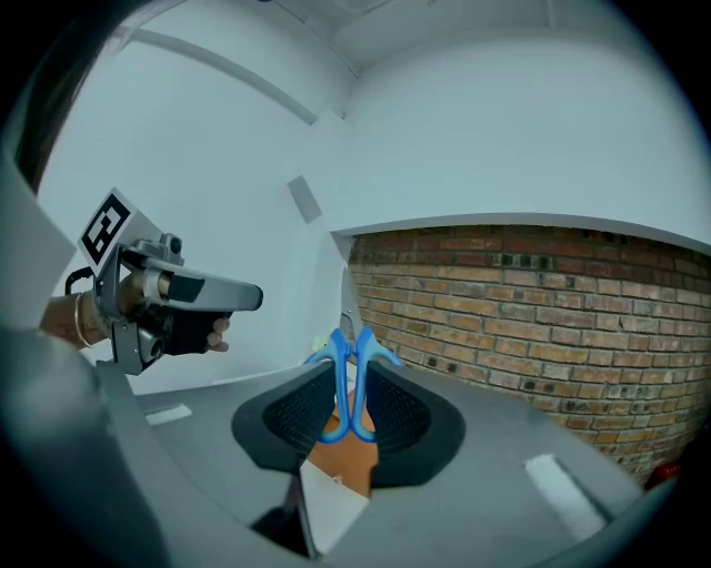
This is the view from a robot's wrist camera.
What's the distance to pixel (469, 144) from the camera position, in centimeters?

Maybe 43.6 cm.

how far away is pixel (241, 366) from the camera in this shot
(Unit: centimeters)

The depth is 53.2 cm.

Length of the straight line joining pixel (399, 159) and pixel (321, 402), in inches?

Around 32.6 in.

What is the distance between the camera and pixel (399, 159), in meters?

Somewhere near 0.617 m.

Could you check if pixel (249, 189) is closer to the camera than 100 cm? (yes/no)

yes

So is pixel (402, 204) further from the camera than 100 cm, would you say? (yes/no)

no

